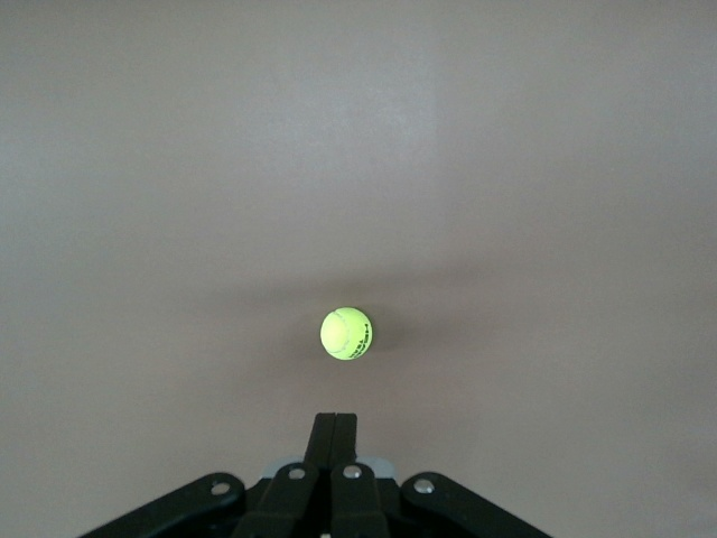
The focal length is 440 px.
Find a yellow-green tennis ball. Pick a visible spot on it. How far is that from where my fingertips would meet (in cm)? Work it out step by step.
Where the fingertips would meet: at (334, 438), depth ≈ 16.4 cm
Yellow-green tennis ball: at (347, 333), depth ≈ 53.3 cm
Ahead = object depth - fingertip depth = 53.3 - 16.4 = 36.9 cm
Right of the fingertips ≈ -0.7 cm
Down from the fingertips ≈ 1.1 cm
Straight-line distance = sqrt(ahead^2 + right^2 + down^2) = sqrt(36.9^2 + (-0.7)^2 + 1.1^2) = 36.9 cm
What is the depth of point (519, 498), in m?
0.627
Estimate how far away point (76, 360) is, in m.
0.588
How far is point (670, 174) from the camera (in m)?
0.532
